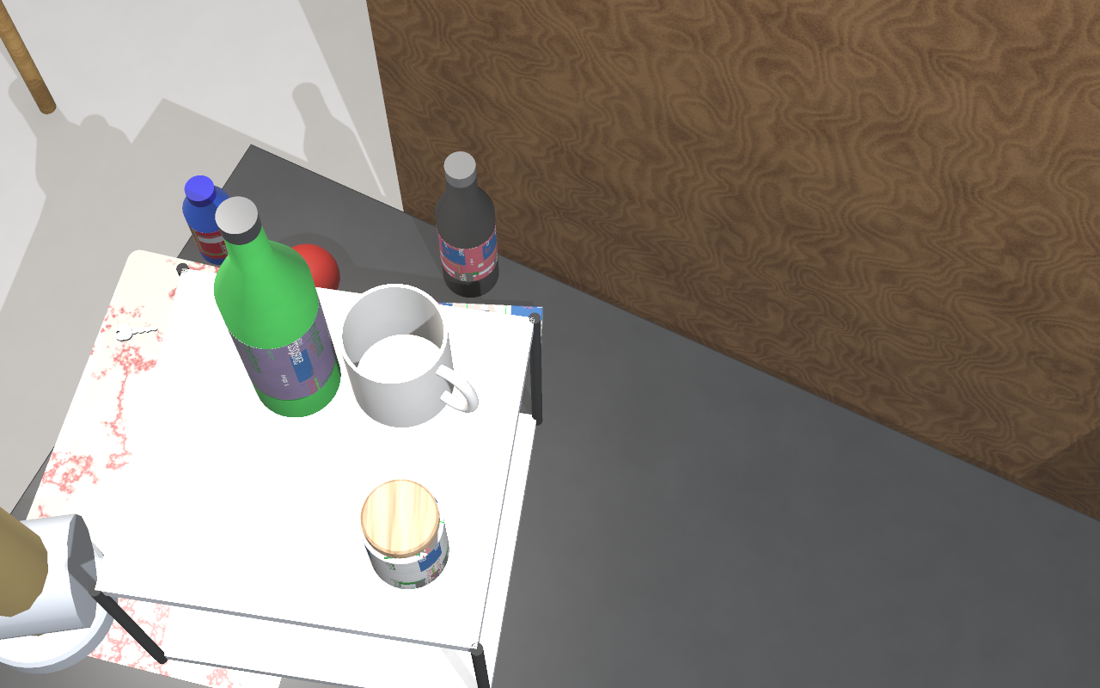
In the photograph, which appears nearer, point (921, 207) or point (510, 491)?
point (510, 491)

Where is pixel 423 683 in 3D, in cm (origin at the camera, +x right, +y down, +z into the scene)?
(-12.1, 32.5, 156.5)

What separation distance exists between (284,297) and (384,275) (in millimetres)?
525

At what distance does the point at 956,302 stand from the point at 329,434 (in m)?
0.880

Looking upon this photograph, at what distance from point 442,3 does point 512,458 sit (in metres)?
0.582

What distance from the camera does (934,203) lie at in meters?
1.796

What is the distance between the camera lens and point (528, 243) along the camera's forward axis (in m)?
2.378

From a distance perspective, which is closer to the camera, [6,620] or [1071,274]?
[6,620]

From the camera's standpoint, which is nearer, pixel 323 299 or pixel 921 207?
pixel 323 299

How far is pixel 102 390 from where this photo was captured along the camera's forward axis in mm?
1703

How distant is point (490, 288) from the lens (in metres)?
1.745

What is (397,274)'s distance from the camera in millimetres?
1757

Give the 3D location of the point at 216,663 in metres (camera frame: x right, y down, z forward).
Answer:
(-0.321, 0.307, 1.573)

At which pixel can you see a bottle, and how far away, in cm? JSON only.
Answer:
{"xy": [467, 230], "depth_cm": 161.1}

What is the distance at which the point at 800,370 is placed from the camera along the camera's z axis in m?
2.321

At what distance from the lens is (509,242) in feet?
7.900

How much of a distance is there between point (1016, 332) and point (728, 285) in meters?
0.405

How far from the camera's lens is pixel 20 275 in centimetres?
260.0
